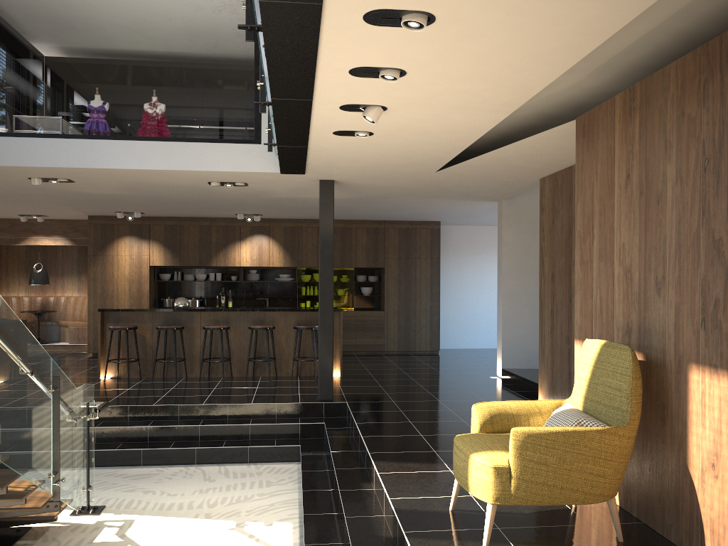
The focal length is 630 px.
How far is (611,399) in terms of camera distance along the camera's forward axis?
11.8ft

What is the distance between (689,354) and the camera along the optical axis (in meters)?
3.38

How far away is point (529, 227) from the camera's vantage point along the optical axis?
9.50 m

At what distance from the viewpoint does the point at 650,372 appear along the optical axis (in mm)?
3745

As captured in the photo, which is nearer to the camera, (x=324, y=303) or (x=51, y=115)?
(x=324, y=303)

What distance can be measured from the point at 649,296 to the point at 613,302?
1.42ft

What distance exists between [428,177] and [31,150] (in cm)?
445

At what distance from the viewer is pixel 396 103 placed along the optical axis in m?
4.39

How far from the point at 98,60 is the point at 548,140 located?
2881cm

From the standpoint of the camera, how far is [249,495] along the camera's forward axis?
5878 mm

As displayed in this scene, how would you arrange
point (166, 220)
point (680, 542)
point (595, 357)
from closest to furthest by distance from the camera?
1. point (680, 542)
2. point (595, 357)
3. point (166, 220)

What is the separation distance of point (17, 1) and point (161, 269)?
21366 millimetres

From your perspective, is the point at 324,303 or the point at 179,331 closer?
the point at 324,303

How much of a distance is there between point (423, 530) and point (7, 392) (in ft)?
8.96

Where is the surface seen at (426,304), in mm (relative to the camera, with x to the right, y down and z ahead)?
(1263, 467, 12804)

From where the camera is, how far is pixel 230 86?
29830mm

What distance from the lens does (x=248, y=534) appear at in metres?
4.97

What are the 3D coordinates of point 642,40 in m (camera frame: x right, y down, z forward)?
(1.79, -1.55, 4.06)

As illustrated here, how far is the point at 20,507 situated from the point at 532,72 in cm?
457

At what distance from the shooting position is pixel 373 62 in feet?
11.7

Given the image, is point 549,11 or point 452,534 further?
point 452,534

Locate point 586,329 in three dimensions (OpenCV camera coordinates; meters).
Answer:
(1.61, 0.35, 4.56)

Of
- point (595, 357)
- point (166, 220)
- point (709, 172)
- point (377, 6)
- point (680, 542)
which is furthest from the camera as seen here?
point (166, 220)
